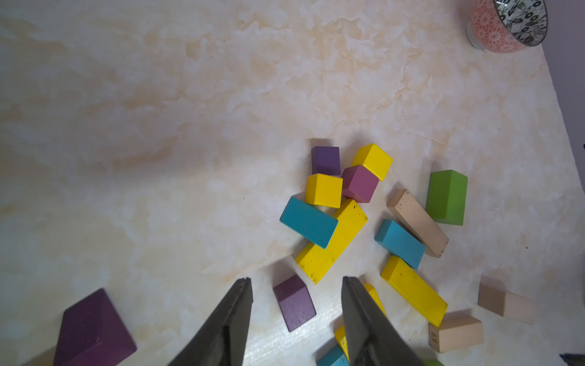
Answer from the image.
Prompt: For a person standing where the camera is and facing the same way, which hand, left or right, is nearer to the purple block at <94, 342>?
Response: left

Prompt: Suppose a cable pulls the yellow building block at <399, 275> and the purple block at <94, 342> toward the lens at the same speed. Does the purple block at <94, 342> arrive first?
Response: yes

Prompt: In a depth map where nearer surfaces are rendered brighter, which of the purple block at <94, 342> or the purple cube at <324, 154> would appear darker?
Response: the purple cube

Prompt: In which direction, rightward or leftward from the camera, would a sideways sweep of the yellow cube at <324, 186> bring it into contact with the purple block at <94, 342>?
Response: leftward

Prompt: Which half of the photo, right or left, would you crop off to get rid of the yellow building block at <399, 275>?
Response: right

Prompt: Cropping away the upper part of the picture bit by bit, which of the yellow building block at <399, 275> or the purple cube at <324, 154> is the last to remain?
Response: the yellow building block

